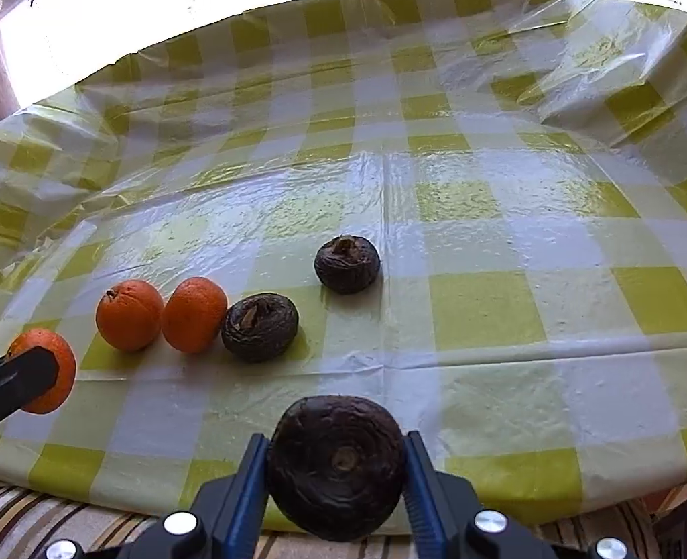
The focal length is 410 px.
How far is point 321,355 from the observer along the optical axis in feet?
0.666

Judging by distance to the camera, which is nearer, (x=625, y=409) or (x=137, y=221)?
(x=625, y=409)

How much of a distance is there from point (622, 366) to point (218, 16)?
0.703 metres

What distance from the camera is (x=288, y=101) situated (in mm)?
528

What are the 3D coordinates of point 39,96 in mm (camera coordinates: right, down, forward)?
(-526, -352, 534)

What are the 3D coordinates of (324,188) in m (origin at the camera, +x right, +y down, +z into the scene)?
(-0.016, -0.076, 0.340)

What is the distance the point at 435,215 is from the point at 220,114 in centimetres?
40.1

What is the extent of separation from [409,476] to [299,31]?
0.630m

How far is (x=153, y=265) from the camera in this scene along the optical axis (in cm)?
30.6

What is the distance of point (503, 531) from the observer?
0.218 ft

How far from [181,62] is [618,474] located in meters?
0.720

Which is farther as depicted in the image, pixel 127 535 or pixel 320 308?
pixel 320 308

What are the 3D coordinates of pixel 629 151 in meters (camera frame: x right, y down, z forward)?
(0.272, -0.135, 0.316)

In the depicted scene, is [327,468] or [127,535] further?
[127,535]

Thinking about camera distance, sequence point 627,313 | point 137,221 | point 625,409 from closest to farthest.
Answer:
1. point 625,409
2. point 627,313
3. point 137,221

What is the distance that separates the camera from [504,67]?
449mm

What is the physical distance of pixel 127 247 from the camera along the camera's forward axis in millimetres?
343

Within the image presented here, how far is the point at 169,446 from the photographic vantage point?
6.91 inches

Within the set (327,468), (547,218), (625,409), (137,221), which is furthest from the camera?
(137,221)

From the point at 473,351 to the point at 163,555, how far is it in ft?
0.530

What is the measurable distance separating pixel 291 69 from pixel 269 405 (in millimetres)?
523

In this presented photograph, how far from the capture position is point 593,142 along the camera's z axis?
0.344 metres

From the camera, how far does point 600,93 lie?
0.334 meters
